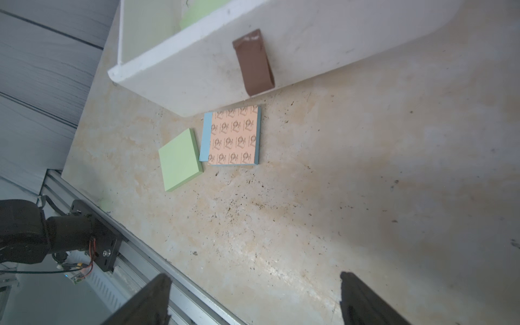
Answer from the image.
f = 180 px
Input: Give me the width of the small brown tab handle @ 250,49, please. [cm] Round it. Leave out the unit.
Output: 2
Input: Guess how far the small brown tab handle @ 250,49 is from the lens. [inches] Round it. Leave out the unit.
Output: 5
